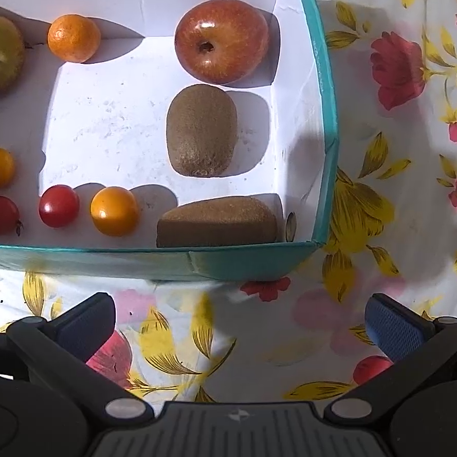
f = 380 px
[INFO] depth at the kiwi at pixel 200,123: 0.24 meters
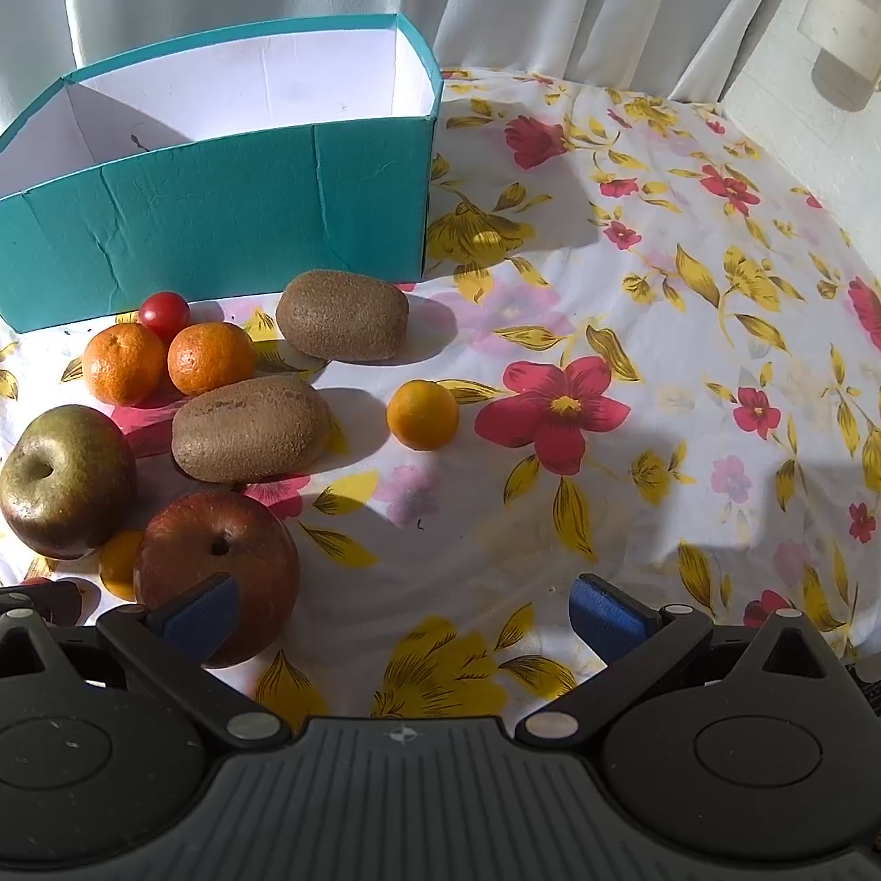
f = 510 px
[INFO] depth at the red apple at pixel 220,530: 0.17 meters
